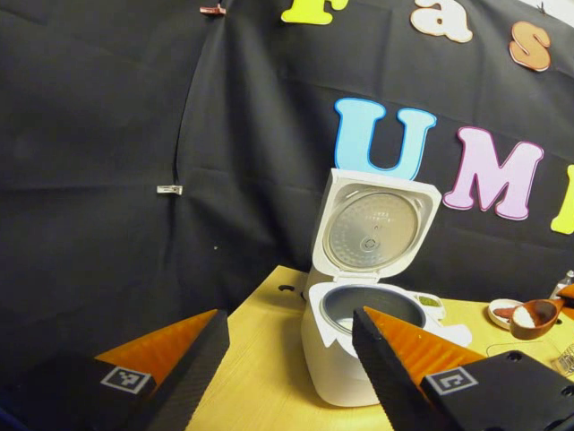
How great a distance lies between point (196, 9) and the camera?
0.717 meters

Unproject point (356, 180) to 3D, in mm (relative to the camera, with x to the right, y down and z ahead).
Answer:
(124, -69, 494)

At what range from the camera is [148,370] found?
0.276ft

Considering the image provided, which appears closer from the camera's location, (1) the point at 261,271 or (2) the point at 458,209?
(2) the point at 458,209

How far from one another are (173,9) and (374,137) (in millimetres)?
822

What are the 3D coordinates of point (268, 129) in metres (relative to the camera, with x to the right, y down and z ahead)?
(-0.062, -0.320, 0.900)

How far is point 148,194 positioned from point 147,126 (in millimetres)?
243

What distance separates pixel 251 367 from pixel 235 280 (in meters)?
0.624

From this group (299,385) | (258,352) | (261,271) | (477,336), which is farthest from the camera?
(261,271)

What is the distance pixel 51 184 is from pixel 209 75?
0.676 metres

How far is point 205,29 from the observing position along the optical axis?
808 millimetres

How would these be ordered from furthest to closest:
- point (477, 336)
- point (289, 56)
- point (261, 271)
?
1. point (261, 271)
2. point (289, 56)
3. point (477, 336)

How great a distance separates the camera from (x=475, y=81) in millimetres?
717

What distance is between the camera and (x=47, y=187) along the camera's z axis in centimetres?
48.3

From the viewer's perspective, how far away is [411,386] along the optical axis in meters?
0.075

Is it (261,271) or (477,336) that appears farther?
(261,271)

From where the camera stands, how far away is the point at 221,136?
936mm

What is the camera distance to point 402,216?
1.790ft

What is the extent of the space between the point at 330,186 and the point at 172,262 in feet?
2.538

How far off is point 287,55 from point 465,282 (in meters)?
1.101

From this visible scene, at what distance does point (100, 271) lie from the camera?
69.3cm

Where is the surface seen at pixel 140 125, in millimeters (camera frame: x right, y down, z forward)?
(-431, -285, 717)

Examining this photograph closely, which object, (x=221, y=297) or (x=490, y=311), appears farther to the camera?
(x=221, y=297)
